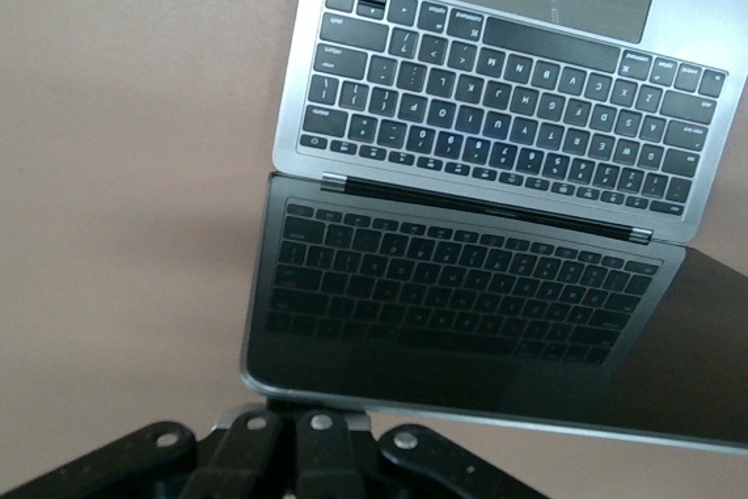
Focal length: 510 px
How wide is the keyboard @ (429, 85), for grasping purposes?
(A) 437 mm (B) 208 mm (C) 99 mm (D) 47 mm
C
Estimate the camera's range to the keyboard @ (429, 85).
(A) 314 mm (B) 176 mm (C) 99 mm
A
